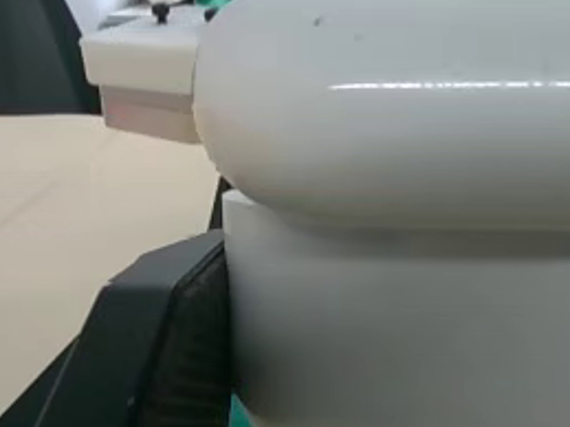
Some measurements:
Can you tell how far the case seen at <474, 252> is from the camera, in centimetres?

Around 8.1 centimetres.

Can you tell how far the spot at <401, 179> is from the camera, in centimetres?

Around 7.6 centimetres.

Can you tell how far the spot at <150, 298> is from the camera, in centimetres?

Around 8.0 centimetres.

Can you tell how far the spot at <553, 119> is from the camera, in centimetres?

Around 7.2 centimetres.

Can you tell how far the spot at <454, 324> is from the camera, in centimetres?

Around 8.3 centimetres.

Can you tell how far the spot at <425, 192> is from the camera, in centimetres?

Around 7.6 centimetres.

